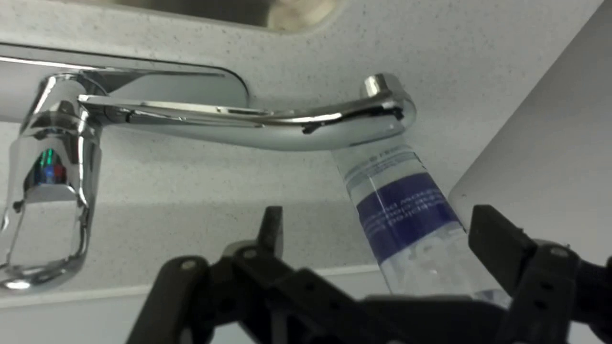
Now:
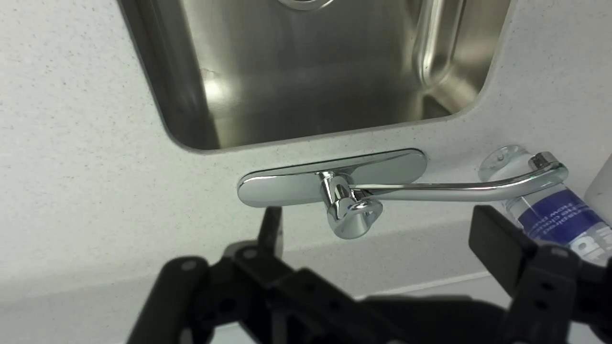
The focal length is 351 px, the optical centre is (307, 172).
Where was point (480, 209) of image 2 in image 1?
on the gripper
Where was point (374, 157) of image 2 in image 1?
[154, 66]
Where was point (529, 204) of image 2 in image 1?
[374, 187]
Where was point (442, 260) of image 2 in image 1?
hidden
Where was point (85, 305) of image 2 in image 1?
out of view
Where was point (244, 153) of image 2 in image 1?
out of view
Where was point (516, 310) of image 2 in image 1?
on the gripper
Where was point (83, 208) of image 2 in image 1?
out of view
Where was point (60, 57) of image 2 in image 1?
out of view
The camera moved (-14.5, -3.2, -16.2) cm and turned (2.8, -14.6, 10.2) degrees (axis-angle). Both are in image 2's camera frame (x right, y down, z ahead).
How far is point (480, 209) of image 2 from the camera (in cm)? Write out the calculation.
In image 1: it moves with the camera, so can't triangulate
Depth ≈ 15.1 cm
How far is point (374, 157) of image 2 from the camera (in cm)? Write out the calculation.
In image 1: (154, 66)
Lens distortion: small
Without the rotation = (154, 66) rotated by (-2.8, 14.6, -10.2) degrees = (239, 110)
Shift in x = 239 − 374 = -135 px
Pixels from centre = 239 − 307 = -68 px
Depth = (focal length × move right − pixels from centre × move ahead) ÷ shift = (351 × (-14.5) − (-68) × (-16.2)) ÷ (-135) = (-5089.5 − 1101.6) ÷ (-135) = -6191.1 ÷ (-135) = 45.9 cm
